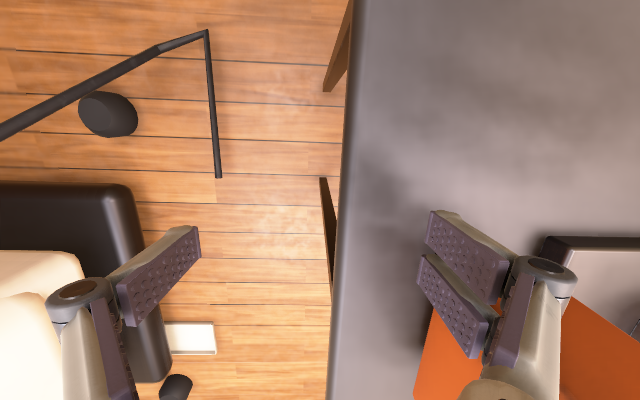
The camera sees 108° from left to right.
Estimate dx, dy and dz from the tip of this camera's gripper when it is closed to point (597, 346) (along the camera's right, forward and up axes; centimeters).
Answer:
(11.0, -3.8, -3.2)

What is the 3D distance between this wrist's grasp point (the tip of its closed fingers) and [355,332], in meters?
0.101

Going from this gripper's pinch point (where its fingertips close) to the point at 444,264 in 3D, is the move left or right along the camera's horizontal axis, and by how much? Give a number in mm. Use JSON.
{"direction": "right", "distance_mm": 67}

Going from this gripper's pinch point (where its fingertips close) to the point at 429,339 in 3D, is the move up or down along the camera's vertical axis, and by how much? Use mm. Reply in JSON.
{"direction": "down", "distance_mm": 69}

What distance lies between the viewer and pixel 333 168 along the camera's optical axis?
93.1cm

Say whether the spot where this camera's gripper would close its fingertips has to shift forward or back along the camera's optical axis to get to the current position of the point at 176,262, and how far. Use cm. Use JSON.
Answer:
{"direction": "back", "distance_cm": 2.2}

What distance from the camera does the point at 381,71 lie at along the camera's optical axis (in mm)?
123

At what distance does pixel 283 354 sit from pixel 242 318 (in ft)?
1.040

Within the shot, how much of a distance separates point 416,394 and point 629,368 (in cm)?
13.0

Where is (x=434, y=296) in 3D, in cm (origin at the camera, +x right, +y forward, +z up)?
(5.6, 11.5, -4.7)

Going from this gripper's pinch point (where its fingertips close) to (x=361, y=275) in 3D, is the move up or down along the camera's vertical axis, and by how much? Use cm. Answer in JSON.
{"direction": "down", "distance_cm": 2.9}

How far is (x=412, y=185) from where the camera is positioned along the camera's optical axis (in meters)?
0.145

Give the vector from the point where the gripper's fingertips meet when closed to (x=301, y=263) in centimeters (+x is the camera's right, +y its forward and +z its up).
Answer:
(-8.0, 94.4, -26.6)

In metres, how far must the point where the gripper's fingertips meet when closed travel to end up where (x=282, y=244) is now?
0.939

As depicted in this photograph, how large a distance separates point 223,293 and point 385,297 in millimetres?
1131

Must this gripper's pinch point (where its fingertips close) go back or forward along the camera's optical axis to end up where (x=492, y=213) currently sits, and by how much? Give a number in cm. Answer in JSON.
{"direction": "forward", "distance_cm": 2.5}

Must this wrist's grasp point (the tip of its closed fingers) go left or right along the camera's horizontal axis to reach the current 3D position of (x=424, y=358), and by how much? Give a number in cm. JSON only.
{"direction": "right", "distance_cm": 7.6}

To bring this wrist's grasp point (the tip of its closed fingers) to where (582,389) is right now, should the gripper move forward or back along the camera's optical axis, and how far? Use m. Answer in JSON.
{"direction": "back", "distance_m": 0.053}

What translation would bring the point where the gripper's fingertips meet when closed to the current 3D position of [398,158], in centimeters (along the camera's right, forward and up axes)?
(5.0, 1.1, 4.9)

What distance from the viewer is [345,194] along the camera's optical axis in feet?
0.484
